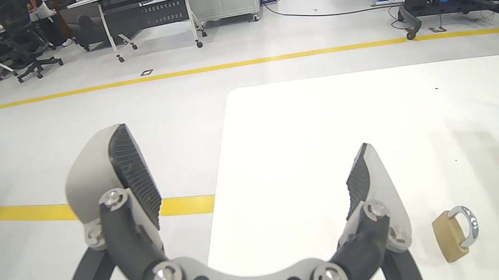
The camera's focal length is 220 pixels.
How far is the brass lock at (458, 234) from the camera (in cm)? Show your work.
True size: about 4.4 cm
Opposite edges: (446, 210), (467, 253)
Apparent size = sqrt((467 - 446)^2 + (253 - 210)^2) = 48 px
Depth = focal length * true size / apparent size = 220 * 4.4 / 48 = 20.2 cm
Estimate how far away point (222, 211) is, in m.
0.31
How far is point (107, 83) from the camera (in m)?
2.41
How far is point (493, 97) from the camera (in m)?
0.37
